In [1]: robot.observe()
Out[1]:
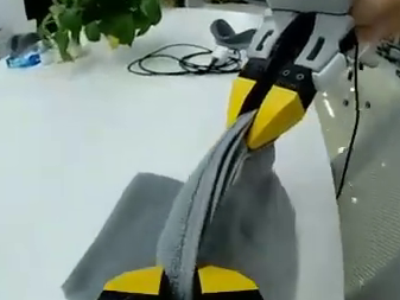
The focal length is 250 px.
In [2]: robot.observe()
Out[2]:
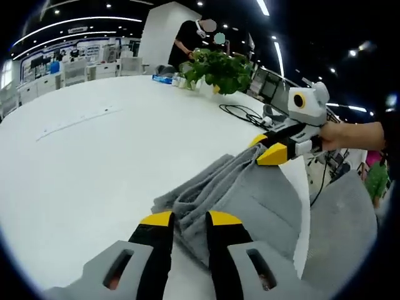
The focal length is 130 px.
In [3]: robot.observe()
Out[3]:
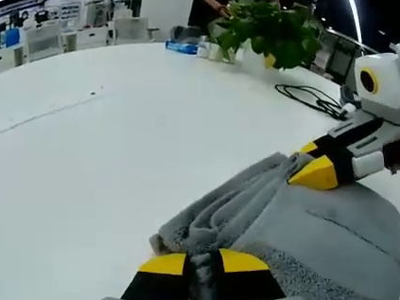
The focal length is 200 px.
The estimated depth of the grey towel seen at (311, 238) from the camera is 118 mm.
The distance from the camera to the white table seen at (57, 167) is 166 mm.
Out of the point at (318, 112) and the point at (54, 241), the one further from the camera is the point at (318, 112).
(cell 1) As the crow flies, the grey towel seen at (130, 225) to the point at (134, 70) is 461 mm.
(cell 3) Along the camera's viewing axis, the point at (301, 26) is 469 mm out.
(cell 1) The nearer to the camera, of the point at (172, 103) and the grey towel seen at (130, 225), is the grey towel seen at (130, 225).
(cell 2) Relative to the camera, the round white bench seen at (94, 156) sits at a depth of 179 mm.
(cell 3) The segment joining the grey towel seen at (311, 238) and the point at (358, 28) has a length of 5924 mm.
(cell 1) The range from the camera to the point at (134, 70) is 612 mm.
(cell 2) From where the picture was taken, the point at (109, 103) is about 345 mm away.
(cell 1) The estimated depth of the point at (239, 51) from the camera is 707 mm.
